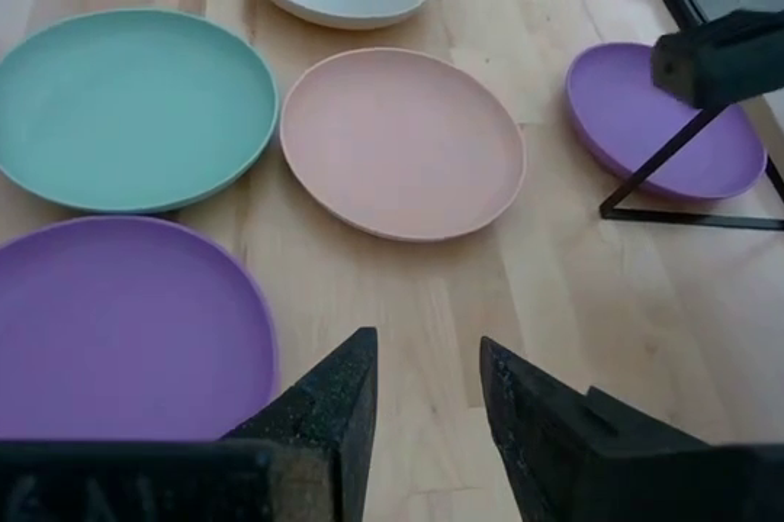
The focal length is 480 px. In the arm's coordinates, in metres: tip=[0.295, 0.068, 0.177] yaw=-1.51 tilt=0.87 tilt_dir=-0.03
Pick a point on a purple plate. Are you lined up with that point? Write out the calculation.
Purple plate: at (627, 116)
Spot straight below the gripper: (359, 454)
Offset right in the image ≈ 0.254 m
Offset up in the image ≈ 0.307 m
Image right, in the arm's axes = (cos(yaw), sin(yaw)) = (cos(-1.51), sin(-1.51)) = (0.061, -0.998)
Image up, in the arm's axes = (-sin(yaw), cos(yaw)) = (0.998, 0.061)
Move = offset right * image right + offset up * image up = 0.254 * (0.061, -0.998) + 0.307 * (0.998, 0.061) = (0.322, -0.235) m
New position = tip + move = (0.295, 0.068) + (0.322, -0.235) = (0.617, -0.167) m
Length of the move = sqrt(0.322^2 + (-0.235)^2) = 0.399 m
Lined up (within 0.02 m)? 0.399 >= 0.02, so no
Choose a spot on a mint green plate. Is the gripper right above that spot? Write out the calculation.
Mint green plate: at (128, 108)
Spot straight below the gripper: (359, 454)
Offset right in the image ≈ -0.182 m
Offset up in the image ≈ 0.245 m
Image right, in the arm's axes = (cos(yaw), sin(yaw)) = (cos(-1.51), sin(-1.51)) = (0.061, -0.998)
Image up, in the arm's axes = (-sin(yaw), cos(yaw)) = (0.998, 0.061)
Move = offset right * image right + offset up * image up = -0.182 * (0.061, -0.998) + 0.245 * (0.998, 0.061) = (0.233, 0.197) m
New position = tip + move = (0.295, 0.068) + (0.233, 0.197) = (0.528, 0.265) m
Length of the move = sqrt(0.233^2 + 0.197^2) = 0.305 m
Lined up (within 0.02 m)? 0.305 >= 0.02, so no
